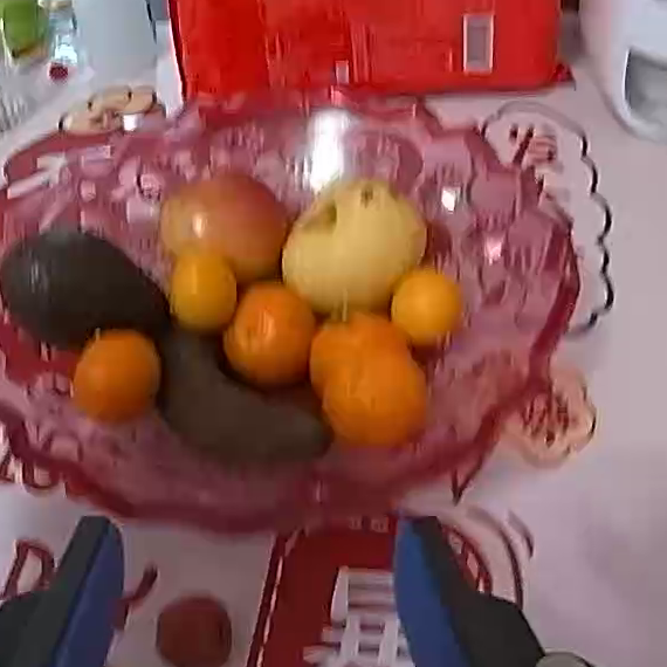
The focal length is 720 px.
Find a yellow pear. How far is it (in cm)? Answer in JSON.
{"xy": [352, 246], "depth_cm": 31.9}
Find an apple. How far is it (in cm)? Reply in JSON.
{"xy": [224, 222], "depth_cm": 33.9}
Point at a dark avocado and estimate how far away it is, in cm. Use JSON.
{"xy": [75, 287], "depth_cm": 29.9}
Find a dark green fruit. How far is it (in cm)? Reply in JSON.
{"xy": [233, 415], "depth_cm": 28.2}
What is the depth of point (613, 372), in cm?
32.6
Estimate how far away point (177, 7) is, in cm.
45.7
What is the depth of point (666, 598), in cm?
25.0
